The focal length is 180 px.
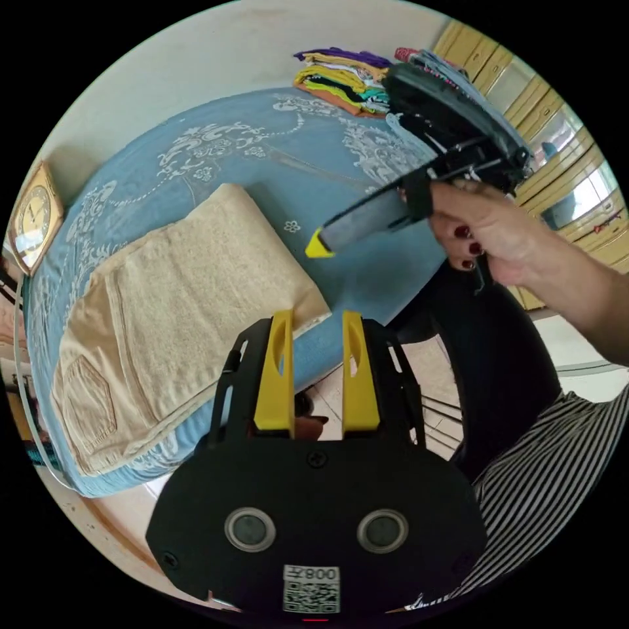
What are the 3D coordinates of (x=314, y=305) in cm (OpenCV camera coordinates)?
(-0.4, -2.4, 29.4)

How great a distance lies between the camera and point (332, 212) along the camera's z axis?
0.368 metres

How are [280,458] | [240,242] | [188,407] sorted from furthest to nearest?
[240,242]
[188,407]
[280,458]

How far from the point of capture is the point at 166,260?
28.1 cm

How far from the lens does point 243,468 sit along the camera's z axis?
4.3 cm

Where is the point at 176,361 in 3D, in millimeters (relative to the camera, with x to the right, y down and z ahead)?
(-237, 68, 253)

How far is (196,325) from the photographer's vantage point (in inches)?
10.77

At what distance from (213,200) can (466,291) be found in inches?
23.67

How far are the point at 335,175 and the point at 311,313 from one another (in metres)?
0.381

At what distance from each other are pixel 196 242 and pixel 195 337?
0.187m

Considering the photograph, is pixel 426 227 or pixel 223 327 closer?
pixel 223 327

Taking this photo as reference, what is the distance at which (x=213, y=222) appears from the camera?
1.014 feet

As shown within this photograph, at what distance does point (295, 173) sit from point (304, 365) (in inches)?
17.72

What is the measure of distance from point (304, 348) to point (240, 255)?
20.5 cm

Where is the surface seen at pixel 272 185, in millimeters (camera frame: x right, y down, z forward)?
(-106, -318, 358)

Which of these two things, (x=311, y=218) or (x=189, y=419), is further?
(x=311, y=218)

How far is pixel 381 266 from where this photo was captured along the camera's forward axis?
36.4 cm

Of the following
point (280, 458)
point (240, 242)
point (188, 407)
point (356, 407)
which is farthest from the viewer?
point (240, 242)

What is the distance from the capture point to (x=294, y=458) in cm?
4.7

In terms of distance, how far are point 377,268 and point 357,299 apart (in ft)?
0.275

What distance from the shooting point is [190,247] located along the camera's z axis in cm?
29.4

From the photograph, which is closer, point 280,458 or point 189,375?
point 280,458

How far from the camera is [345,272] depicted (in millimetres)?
350
